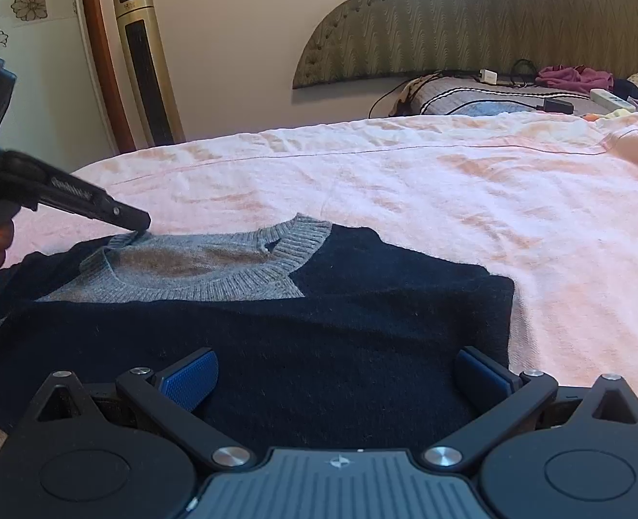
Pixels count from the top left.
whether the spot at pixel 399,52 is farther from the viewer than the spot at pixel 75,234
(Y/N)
Y

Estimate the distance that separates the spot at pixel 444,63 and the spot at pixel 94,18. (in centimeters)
135.0

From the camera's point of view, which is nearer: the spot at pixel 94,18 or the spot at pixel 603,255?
spot at pixel 603,255

